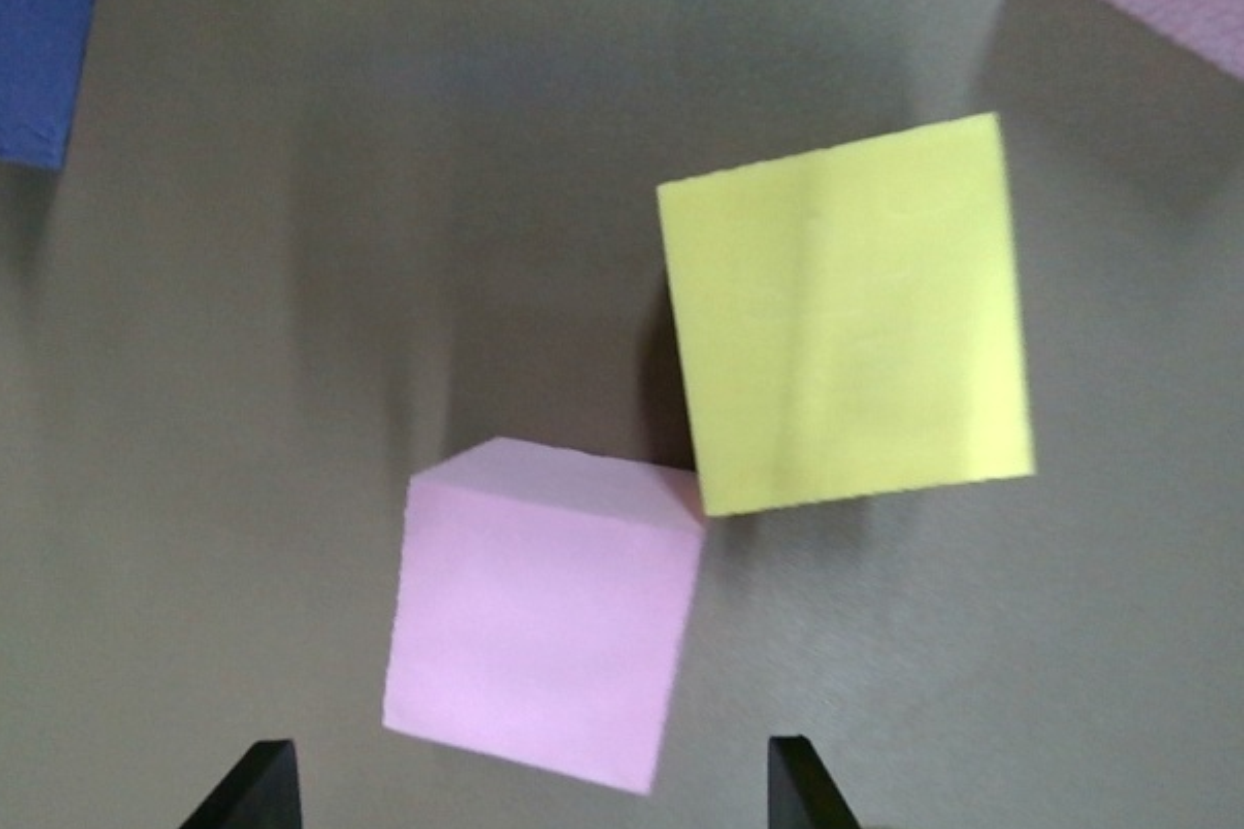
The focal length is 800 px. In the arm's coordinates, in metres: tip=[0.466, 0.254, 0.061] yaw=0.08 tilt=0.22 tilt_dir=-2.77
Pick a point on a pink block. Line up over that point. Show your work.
Pink block: pixel (537, 613)
Going straight down, the gripper lands at: (540, 742)
Error right in the image: about -0.001 m
Error up in the image: about 0.029 m
Image right, in the arm's axes = (cos(yaw), sin(yaw)) = (cos(0.08), sin(0.08)) = (0.997, 0.080)
Image up, in the arm's axes = (-sin(yaw), cos(yaw)) = (-0.080, 0.997)
Move = error right * image right + error up * image up = -0.001 * (0.997, 0.080) + 0.029 * (-0.080, 0.997) = (-0.003, 0.029) m
New position = tip + move = (0.466, 0.254) + (-0.003, 0.029) = (0.463, 0.283) m
Length of the move = sqrt((-0.003)^2 + 0.029^2) = 0.029 m
Lined up to begin with (within 0.02 m)? 0.029 >= 0.02, so no
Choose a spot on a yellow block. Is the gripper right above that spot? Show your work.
Yellow block: pixel (846, 318)
Going straight down, the gripper lands at: (540, 742)
Error right in the image: about 0.057 m
Error up in the image: about 0.088 m
Image right, in the arm's axes = (cos(yaw), sin(yaw)) = (cos(0.08), sin(0.08)) = (0.997, 0.080)
Image up, in the arm's axes = (-sin(yaw), cos(yaw)) = (-0.080, 0.997)
Move = error right * image right + error up * image up = 0.057 * (0.997, 0.080) + 0.088 * (-0.080, 0.997) = (0.050, 0.092) m
New position = tip + move = (0.466, 0.254) + (0.050, 0.092) = (0.516, 0.346) m
Length of the move = sqrt(0.050^2 + 0.092^2) = 0.105 m
Lined up (within 0.02 m)? 0.105 >= 0.02, so no
